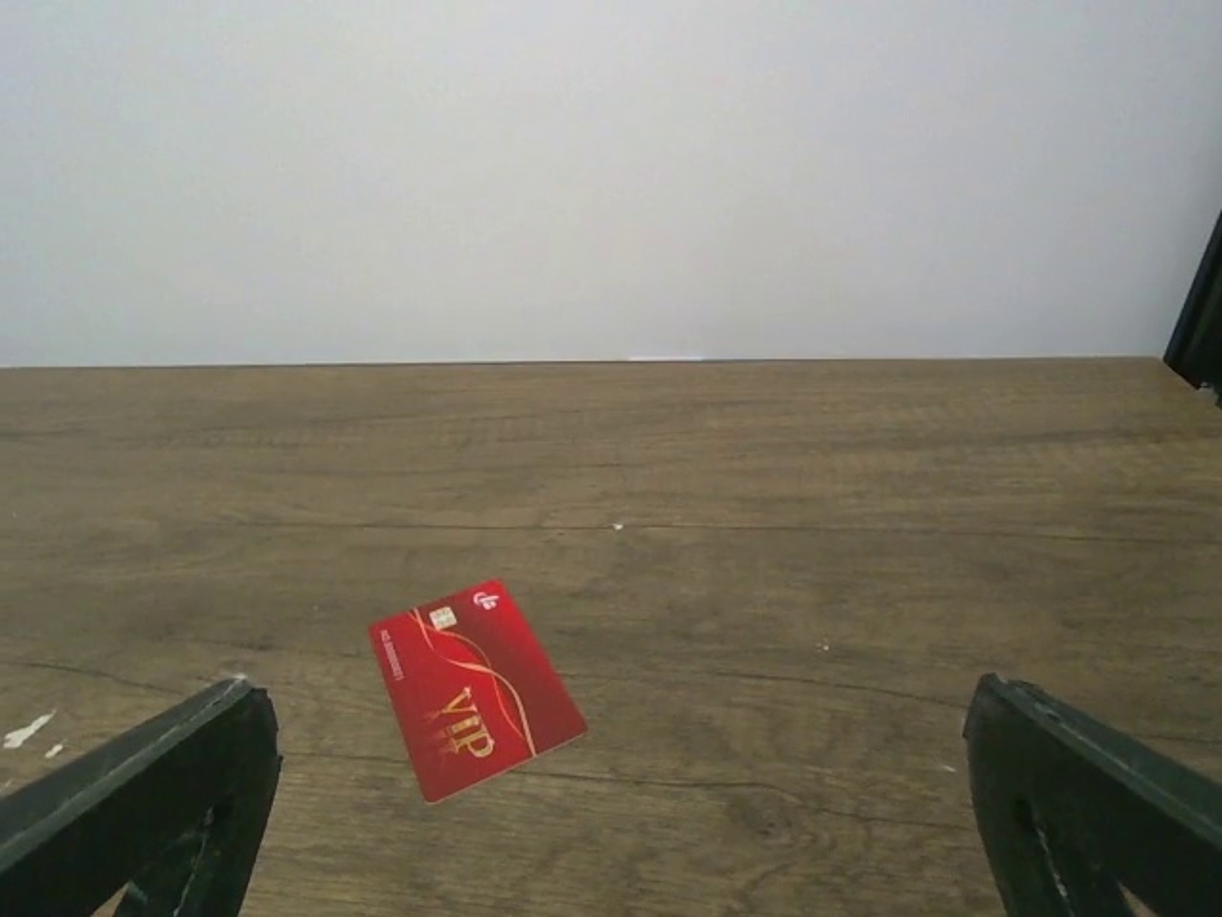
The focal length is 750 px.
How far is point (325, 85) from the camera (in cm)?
43.3
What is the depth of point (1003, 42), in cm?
39.3
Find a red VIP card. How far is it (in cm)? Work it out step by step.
Position in the image: (482, 702)
Edge pixels: (398, 716), (540, 651)
Size in the image = sqrt((540 - 398)^2 + (716 - 651)^2) = 156 px
Real size ≈ 5.3 cm
Distance from the camera = focal length * real size / size in the image = 750 * 5.3 / 156 = 25.5 cm
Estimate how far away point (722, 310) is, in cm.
48.8
